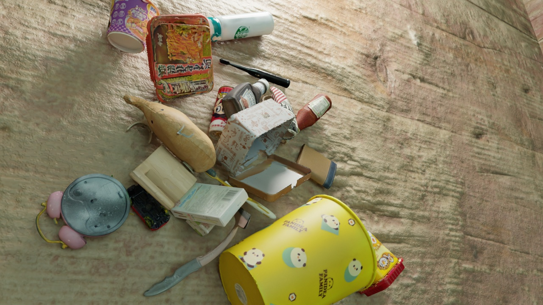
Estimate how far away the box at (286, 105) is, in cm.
103.2
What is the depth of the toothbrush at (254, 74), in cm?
107.8
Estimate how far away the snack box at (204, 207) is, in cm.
79.8
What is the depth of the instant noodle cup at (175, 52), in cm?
89.8
